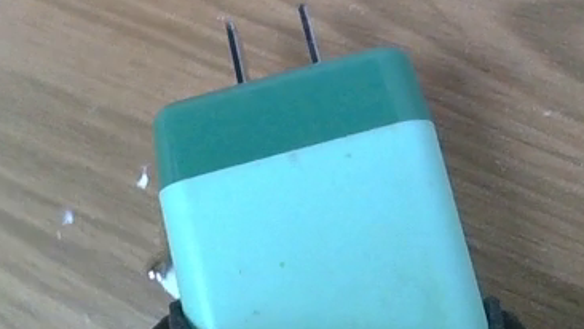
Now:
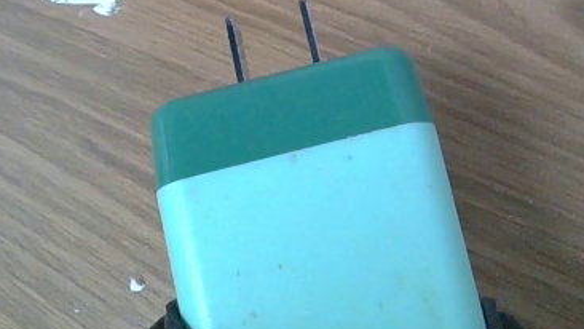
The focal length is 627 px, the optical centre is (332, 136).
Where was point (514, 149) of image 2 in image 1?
[456, 183]
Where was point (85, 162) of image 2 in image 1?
out of view
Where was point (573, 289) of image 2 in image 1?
out of view
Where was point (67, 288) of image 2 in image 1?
out of view
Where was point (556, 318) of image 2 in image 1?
out of view
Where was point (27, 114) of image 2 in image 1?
out of view
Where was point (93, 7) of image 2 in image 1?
out of view
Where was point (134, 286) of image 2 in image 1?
out of view
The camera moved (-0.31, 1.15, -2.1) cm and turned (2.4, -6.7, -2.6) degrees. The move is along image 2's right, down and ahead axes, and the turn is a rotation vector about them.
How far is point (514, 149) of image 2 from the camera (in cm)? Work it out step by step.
Match in image 1: (456, 183)
Lens distortion: small
Without the rotation = (456, 183) rotated by (-2.4, 6.7, 2.6) degrees = (532, 219)
Shift in y = 219 − 149 = 70 px
Pixels from centre = 219 − 136 = 83 px
Depth = (focal length × move down − pixels from centre × move ahead) ÷ shift = (627 × 1.15 − 83 × (-2.1)) ÷ 70 = (721.05 − (-174.3)) ÷ 70 = 895.35 ÷ 70 = 12.8 cm
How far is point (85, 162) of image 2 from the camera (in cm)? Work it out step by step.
Match in image 1: out of view, so can't triangulate
Estimated depth ≈ 16.3 cm
